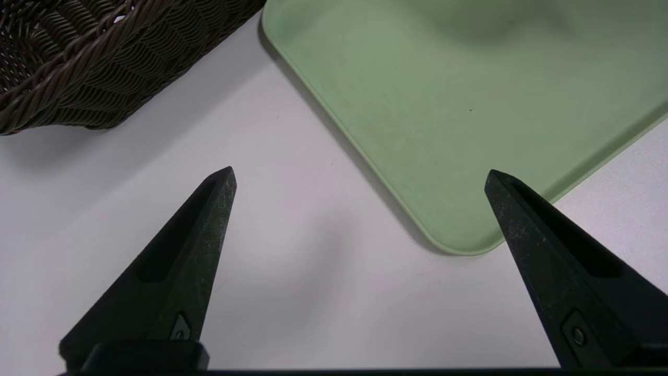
If I drew a straight line from point <107, 270> to point <45, 192>, how long would it be?
(A) 0.07 metres (B) 0.10 metres
(B) 0.10 metres
What's the distance between point <37, 195> and point <405, 348>?
(A) 0.34 metres (B) 0.64 metres
(A) 0.34 metres
depth from camera for point <519, 125>
(A) 0.12 metres (B) 0.25 metres
(B) 0.25 metres
